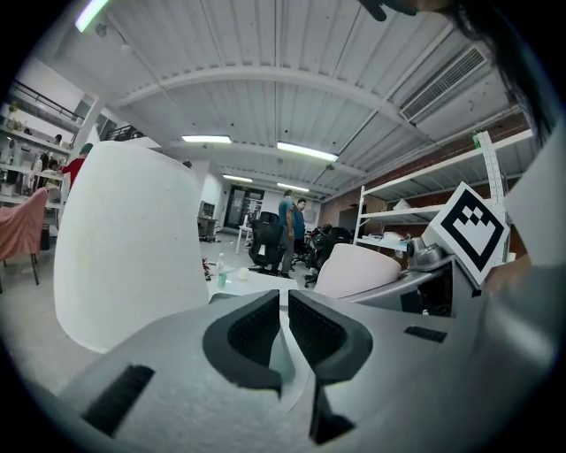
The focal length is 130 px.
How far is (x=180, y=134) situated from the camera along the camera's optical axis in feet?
8.99

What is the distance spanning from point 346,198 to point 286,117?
126.29 inches

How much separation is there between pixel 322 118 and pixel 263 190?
11.547ft

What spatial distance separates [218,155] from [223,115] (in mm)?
2052

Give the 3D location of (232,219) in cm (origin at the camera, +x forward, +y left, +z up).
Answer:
(499.3, 196.8, 20.9)

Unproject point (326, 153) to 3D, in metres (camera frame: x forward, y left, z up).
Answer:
(2.331, -0.846, 1.386)

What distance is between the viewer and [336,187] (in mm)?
4953

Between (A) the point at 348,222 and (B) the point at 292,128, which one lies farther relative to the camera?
(A) the point at 348,222

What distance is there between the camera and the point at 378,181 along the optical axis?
2726mm

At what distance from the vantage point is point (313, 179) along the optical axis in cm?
473.7

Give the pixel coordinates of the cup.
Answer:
(358,270)

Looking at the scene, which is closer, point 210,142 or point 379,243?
point 379,243

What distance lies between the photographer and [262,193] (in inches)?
199.54

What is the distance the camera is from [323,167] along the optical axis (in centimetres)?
369.2

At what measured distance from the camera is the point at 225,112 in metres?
2.02

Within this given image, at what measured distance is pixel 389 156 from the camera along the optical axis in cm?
228.5

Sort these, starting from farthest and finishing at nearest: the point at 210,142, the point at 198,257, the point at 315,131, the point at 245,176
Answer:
the point at 245,176 → the point at 210,142 → the point at 315,131 → the point at 198,257

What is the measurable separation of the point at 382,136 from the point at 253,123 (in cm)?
251.7
